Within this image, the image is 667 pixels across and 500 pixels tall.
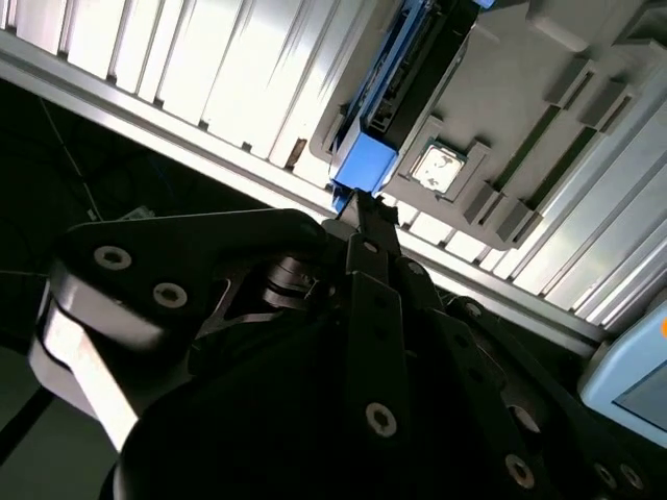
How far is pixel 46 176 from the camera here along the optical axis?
123.4 cm

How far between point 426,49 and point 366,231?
9.4 centimetres

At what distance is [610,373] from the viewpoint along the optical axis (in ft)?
1.337

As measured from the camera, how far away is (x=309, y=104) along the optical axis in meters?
0.336

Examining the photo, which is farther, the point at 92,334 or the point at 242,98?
the point at 242,98

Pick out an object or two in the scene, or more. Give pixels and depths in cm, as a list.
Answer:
- disk (367, 163): 19.5 cm

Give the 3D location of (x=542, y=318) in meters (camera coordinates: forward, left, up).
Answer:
(0.430, -0.221, -0.074)

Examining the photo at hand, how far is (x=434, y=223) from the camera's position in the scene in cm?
37.8

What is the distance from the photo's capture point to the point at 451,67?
184mm

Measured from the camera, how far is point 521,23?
0.299 m

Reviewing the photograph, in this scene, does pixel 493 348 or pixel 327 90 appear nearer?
pixel 493 348

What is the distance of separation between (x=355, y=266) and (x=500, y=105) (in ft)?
0.898

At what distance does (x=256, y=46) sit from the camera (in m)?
0.318

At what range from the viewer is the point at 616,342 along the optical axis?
1.308 feet

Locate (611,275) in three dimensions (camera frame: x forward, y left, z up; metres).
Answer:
(0.398, -0.272, -0.027)

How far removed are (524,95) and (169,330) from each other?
1.096ft

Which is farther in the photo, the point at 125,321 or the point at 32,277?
the point at 32,277

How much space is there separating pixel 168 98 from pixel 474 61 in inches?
9.61
